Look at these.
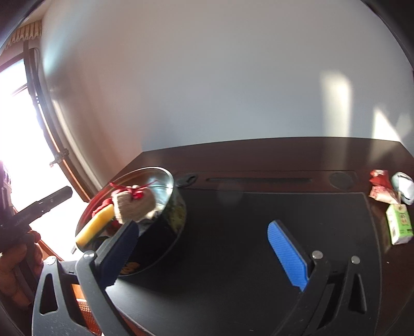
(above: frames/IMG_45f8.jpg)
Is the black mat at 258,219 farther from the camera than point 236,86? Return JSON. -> {"value": false}
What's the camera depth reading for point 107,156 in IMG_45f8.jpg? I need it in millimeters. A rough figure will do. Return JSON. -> {"value_mm": 969}
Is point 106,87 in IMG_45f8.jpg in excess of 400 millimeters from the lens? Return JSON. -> {"value": true}
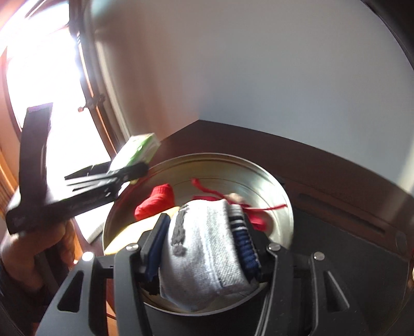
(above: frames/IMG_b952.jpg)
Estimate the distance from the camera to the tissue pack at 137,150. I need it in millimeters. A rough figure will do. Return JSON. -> {"value_mm": 186}
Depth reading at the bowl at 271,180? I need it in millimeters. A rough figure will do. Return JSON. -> {"value_mm": 217}
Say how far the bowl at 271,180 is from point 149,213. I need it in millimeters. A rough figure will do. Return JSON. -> {"value_mm": 188}
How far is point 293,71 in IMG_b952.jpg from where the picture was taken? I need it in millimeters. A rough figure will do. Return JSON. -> {"value_mm": 299}
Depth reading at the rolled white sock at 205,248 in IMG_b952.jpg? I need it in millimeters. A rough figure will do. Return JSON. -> {"value_mm": 78}
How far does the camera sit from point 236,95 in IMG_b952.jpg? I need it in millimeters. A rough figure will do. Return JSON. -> {"value_mm": 467}
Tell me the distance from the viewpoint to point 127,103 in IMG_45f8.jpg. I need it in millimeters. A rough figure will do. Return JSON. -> {"value_mm": 613}
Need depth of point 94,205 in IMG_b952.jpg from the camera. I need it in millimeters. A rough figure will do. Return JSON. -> {"value_mm": 112}
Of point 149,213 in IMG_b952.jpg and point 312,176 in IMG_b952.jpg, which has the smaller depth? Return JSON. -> {"value": "point 149,213 in IMG_b952.jpg"}
